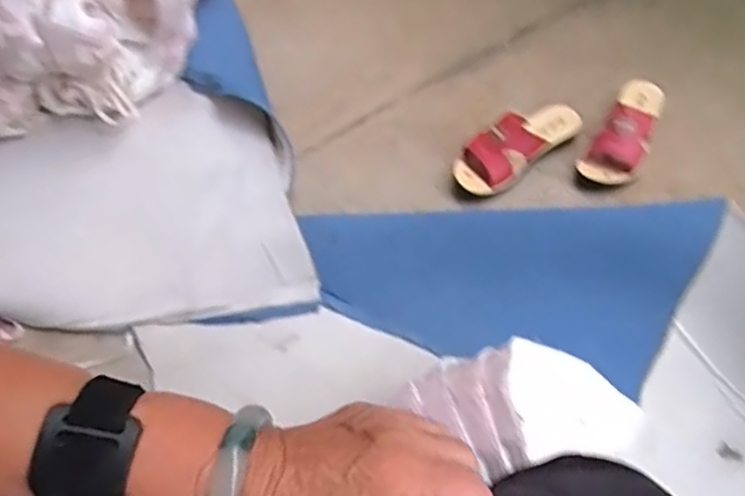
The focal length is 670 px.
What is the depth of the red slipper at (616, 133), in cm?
102.5
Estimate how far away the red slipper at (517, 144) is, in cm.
100.6
